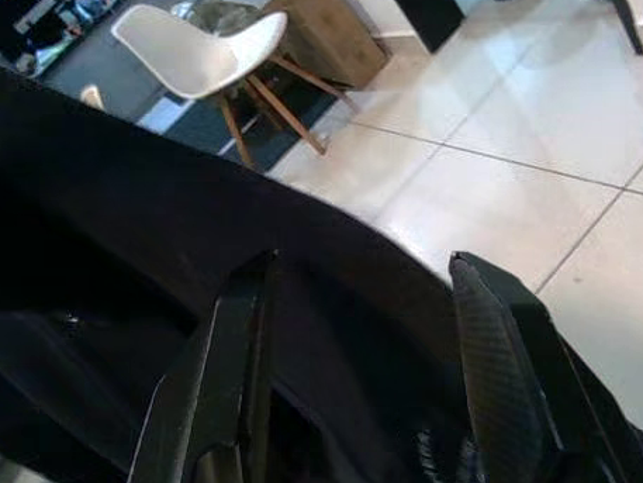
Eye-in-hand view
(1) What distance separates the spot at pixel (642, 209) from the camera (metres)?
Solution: The camera is 0.915 metres from the spot at pixel (642, 209).
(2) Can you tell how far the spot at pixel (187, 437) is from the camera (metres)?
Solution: It's 0.068 metres away.
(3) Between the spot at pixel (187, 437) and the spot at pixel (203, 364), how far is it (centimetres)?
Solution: My estimate is 1.1 centimetres.
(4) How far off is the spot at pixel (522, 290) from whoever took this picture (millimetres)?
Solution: 92 millimetres or so.
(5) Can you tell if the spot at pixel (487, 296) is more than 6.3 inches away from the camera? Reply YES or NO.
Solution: NO
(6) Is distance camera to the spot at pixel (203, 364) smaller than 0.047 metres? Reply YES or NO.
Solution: NO
